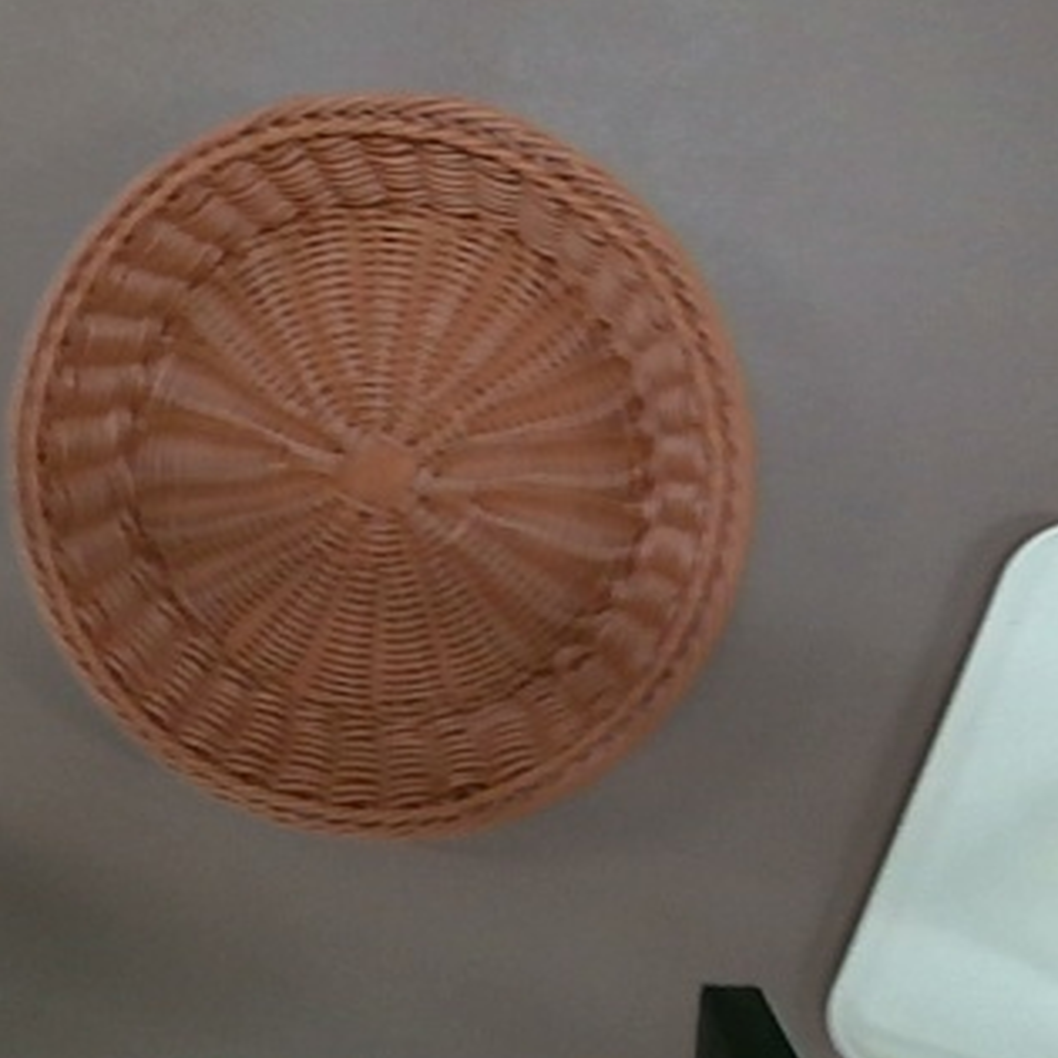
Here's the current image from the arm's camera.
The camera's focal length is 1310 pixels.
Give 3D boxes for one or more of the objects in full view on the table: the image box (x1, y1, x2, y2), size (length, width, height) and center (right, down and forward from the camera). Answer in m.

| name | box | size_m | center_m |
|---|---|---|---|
| brown wicker basket | [13, 97, 752, 836] | [0.281, 0.281, 0.059] | [-0.062, -0.020, 0.533] |

